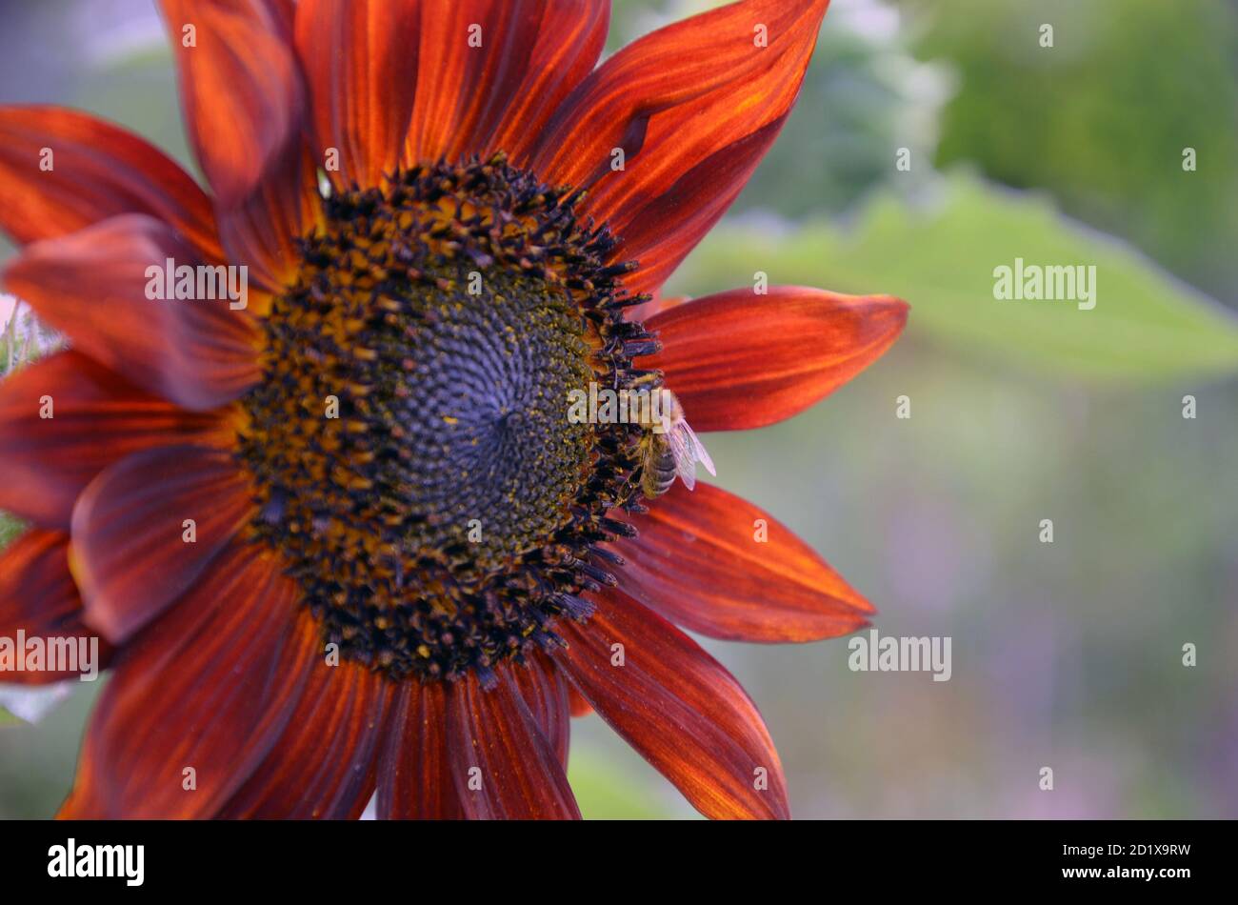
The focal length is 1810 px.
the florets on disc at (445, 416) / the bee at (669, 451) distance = 3cm
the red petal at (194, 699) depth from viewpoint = 22cm
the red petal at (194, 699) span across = 2cm
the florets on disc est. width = 7cm
